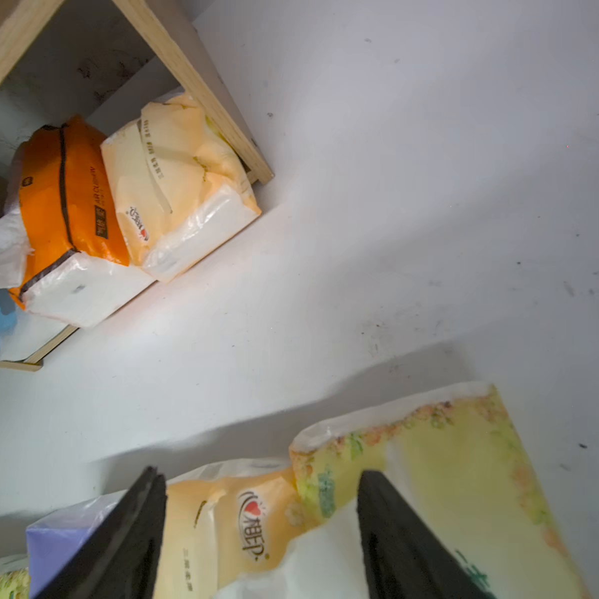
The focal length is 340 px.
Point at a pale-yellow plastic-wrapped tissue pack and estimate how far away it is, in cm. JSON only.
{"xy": [183, 198], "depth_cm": 22.3}
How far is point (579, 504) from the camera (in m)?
0.142
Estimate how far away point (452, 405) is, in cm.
14.1
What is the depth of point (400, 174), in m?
0.221
